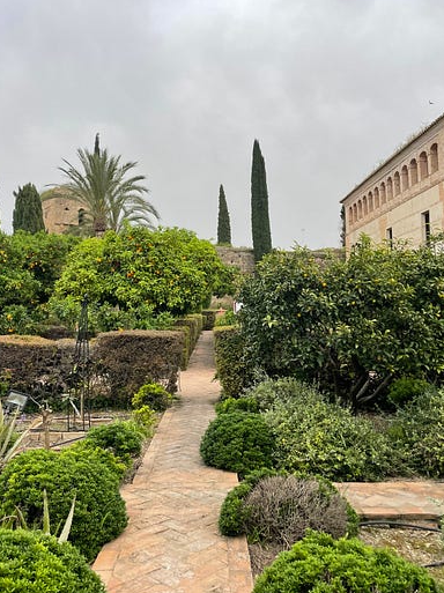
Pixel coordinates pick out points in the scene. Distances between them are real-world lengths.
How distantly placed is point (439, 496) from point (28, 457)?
319cm

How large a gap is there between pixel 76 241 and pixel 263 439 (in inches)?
660

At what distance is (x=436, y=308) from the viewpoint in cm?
628

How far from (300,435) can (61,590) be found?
3.46 meters

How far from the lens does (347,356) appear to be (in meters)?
6.12

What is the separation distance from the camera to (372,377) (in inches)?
282

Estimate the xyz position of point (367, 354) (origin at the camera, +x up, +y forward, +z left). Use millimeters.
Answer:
(-677, 6150, -1708)

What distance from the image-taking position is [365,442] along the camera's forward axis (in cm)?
504

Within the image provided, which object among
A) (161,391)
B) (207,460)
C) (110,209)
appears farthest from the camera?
(110,209)

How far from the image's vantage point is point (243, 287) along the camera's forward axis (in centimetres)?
742

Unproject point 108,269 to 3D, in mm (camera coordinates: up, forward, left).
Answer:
(727, 13859, 3109)

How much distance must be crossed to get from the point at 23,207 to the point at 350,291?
29.6 m

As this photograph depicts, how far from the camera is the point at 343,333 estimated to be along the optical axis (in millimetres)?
5862

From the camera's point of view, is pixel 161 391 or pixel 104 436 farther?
pixel 161 391

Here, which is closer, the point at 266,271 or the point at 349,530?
the point at 349,530

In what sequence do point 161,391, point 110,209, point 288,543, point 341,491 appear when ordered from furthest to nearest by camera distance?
point 110,209 → point 161,391 → point 341,491 → point 288,543

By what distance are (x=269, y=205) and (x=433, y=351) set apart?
3159cm

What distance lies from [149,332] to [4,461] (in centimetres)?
399

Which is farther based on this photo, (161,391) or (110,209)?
(110,209)

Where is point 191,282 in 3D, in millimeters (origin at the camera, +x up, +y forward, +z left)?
(383, 13971, 841)

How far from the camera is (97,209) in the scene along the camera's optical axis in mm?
23155

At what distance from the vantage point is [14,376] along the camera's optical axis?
8088 mm

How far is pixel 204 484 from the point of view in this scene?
14.7 feet
